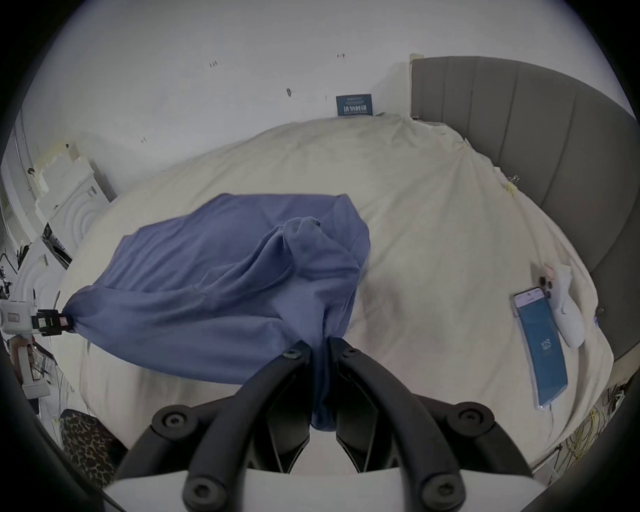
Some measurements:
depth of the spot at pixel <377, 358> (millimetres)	165
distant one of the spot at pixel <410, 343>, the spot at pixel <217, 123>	spot at pixel <217, 123>
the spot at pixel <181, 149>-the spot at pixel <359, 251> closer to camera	spot at pixel <359, 251>
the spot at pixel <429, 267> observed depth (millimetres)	207
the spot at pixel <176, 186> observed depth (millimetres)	559
